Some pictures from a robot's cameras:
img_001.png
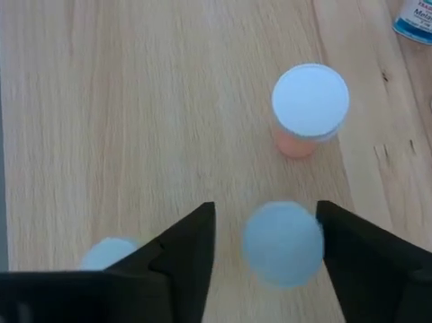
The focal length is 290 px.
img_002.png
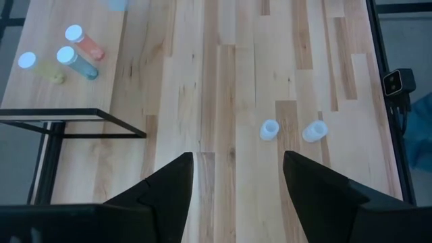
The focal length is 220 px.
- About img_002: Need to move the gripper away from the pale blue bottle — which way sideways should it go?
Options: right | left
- right
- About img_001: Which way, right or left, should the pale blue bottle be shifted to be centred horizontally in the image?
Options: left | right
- left
